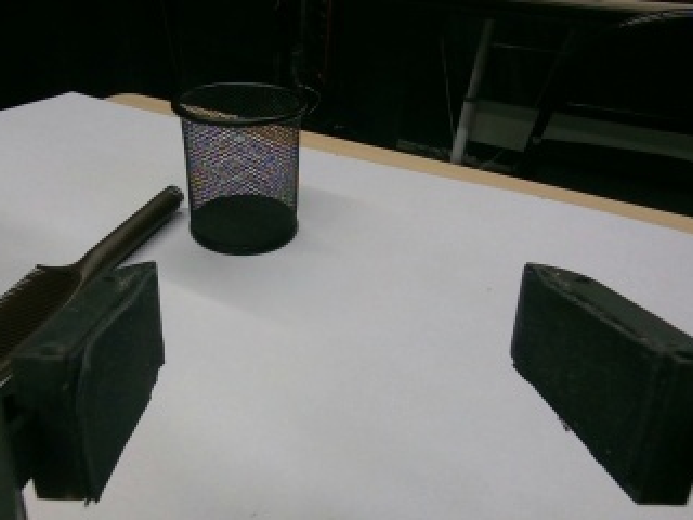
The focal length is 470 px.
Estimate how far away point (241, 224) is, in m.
0.32
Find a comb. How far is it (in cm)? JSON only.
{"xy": [22, 315], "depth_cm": 26.5}
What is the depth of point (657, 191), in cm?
95.0
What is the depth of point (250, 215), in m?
0.32
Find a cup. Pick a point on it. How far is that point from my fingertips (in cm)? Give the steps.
Where the fingertips would meet: pixel (332, 295), depth ≈ 11.2 cm
Cup: pixel (243, 163), depth ≈ 29.5 cm
Ahead = object depth - fingertip depth = 29.5 - 11.2 = 18.3 cm
Right of the fingertips ≈ -4.1 cm
Down from the fingertips ≈ -6.9 cm
Total distance = √(ahead² + right² + down²) = √(18.3² + (-4.1)² + (-6.9)²) = 20.0 cm
